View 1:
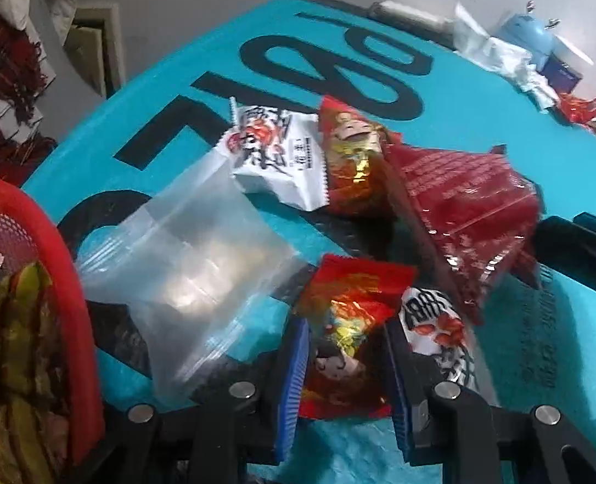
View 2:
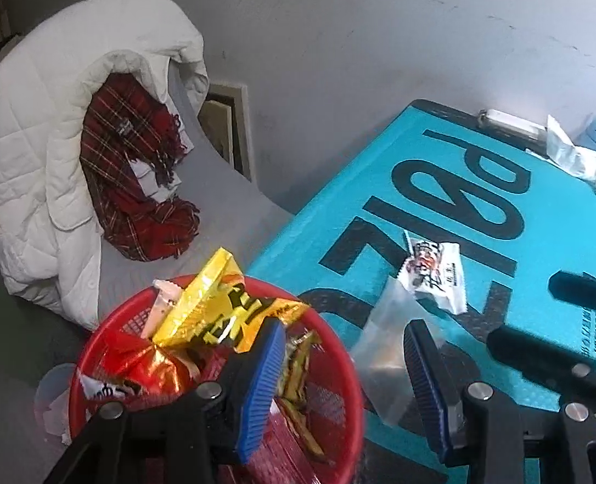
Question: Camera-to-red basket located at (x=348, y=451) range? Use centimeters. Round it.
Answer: About 15cm

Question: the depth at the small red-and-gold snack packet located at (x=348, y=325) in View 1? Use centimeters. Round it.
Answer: About 11cm

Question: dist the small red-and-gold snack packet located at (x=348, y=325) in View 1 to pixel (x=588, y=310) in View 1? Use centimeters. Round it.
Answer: About 21cm

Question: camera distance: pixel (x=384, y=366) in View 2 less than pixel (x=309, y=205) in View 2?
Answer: Yes

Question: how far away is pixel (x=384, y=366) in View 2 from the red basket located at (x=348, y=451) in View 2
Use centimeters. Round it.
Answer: About 7cm

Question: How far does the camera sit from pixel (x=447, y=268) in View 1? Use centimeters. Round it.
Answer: About 14cm

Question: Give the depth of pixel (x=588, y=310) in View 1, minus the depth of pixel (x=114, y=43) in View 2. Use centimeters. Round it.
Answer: -32cm

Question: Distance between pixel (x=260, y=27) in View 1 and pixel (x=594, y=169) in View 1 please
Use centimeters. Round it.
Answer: About 42cm

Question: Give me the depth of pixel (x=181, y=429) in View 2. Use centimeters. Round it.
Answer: About 6cm

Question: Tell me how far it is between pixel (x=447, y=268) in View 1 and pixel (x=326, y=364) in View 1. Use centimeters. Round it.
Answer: About 7cm

